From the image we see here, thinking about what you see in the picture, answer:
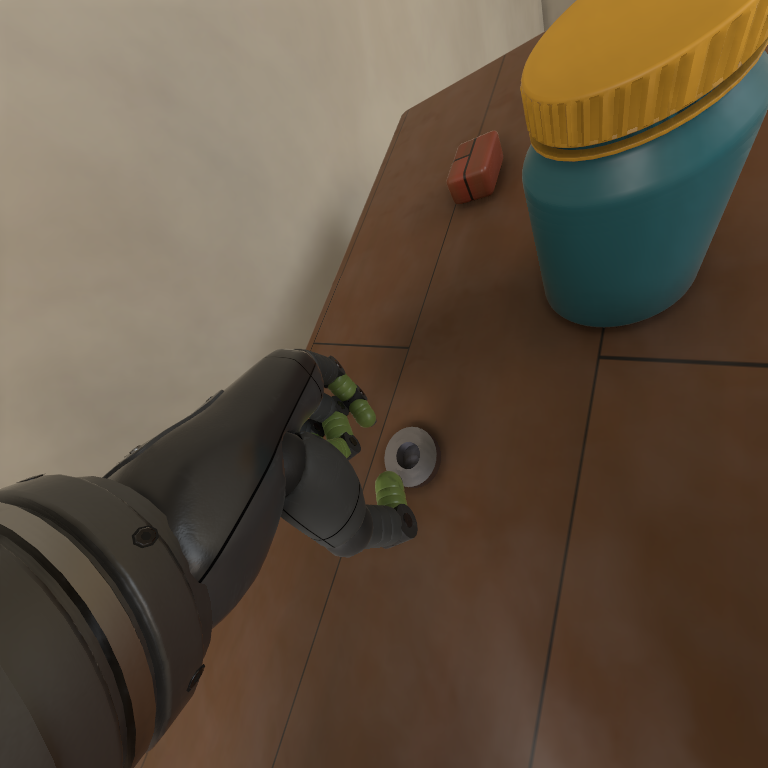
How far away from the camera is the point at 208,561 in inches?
2.39

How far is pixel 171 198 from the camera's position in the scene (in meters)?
0.400

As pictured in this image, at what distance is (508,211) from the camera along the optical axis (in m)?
0.256

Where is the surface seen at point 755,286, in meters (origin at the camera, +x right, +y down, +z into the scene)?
(0.192, -0.050, 0.148)

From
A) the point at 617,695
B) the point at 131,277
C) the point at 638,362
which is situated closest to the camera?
the point at 617,695

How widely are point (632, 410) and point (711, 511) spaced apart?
0.173 feet

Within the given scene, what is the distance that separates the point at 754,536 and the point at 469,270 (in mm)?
228

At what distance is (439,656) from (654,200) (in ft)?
0.791

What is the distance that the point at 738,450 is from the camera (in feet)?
0.431

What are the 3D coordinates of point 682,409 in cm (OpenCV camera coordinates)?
(15.3, 1.3, 14.7)

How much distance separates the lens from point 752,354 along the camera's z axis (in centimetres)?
14.0

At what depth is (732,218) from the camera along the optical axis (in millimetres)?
164

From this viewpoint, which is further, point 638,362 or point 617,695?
point 638,362

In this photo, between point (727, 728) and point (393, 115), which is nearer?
point (727, 728)

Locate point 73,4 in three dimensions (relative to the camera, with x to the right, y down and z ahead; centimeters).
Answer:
(-34.1, -41.6, 31.5)

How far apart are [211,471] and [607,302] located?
0.196 m

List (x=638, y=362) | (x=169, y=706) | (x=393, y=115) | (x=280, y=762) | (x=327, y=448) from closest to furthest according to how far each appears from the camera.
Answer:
(x=169, y=706)
(x=327, y=448)
(x=638, y=362)
(x=280, y=762)
(x=393, y=115)

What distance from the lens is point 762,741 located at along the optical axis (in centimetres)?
10.3

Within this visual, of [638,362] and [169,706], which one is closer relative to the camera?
[169,706]

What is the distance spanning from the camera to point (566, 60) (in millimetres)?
97

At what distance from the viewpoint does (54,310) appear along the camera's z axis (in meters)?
0.330

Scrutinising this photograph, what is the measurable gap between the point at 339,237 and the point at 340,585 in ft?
2.095

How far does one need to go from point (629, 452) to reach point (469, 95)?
446 mm
